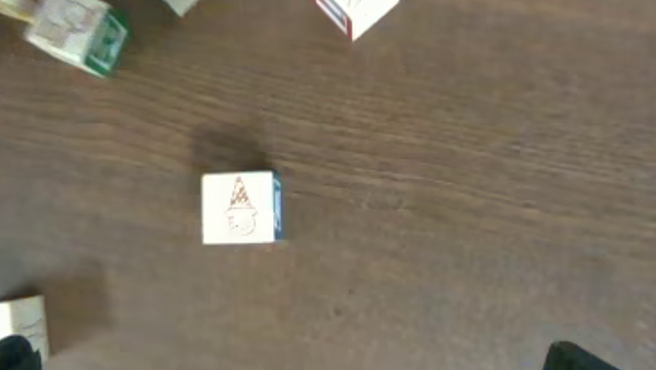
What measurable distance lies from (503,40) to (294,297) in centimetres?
15.5

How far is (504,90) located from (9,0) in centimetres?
23.4

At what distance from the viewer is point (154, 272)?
0.272 meters

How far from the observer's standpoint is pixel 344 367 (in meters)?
0.265

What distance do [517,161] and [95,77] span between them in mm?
208

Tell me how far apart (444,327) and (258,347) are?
8.4cm

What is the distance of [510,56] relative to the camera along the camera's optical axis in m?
0.276

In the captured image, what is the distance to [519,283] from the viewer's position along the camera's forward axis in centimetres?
26.7

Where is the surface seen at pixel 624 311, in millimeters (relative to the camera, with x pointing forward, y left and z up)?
(264, -129, -55)

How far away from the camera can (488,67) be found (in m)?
0.276

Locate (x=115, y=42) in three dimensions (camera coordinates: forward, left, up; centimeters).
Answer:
(27.0, 10.3, 6.9)

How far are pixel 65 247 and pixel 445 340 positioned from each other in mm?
184

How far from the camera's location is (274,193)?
0.245 metres

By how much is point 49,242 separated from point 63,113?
6.4 cm

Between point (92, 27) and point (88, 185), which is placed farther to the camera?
point (88, 185)

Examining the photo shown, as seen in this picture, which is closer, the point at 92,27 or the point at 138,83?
the point at 92,27

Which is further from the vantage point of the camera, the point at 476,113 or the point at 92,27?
the point at 476,113

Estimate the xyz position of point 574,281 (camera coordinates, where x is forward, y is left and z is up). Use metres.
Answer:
(0.266, -0.108, -0.042)

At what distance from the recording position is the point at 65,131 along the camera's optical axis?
279 millimetres

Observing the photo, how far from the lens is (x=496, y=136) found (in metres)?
0.273

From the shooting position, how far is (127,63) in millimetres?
281
